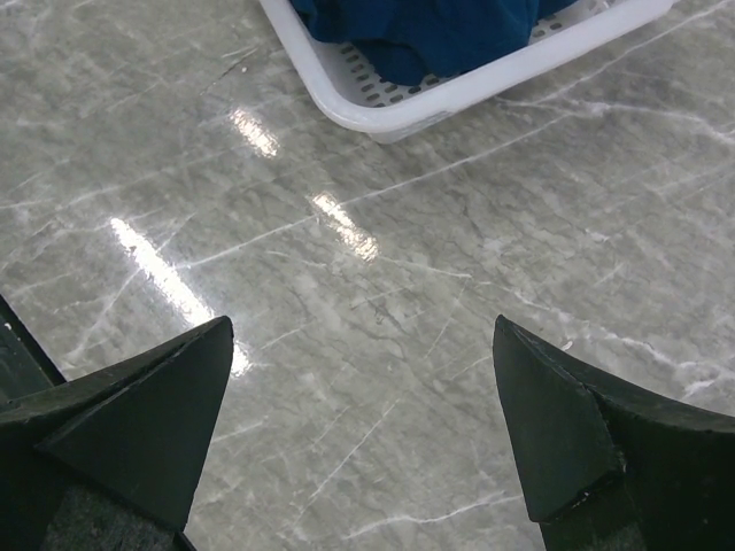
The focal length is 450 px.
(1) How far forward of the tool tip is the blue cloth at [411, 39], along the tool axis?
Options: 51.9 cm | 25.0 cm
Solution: 25.0 cm
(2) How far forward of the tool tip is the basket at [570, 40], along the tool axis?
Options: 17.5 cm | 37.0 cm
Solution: 17.5 cm
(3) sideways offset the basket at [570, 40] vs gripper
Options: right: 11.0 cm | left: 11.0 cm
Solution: right: 11.0 cm
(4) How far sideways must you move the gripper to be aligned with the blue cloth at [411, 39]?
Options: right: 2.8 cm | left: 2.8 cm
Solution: right: 2.8 cm
